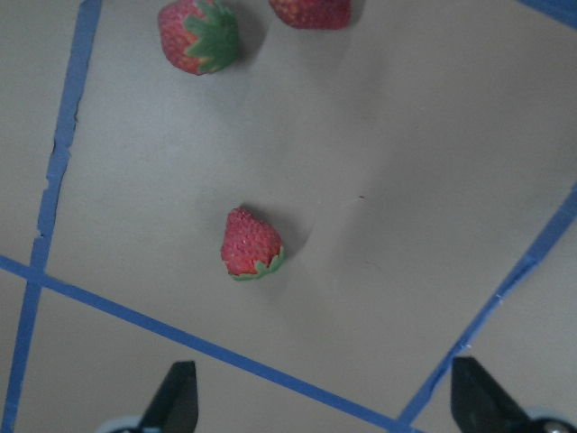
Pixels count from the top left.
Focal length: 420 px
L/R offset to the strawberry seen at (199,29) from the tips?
It comes to 4.7 cm left.
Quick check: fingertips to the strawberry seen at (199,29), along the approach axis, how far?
Around 1.4 cm to go.
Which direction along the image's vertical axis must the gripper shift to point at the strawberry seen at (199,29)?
I'd say up.
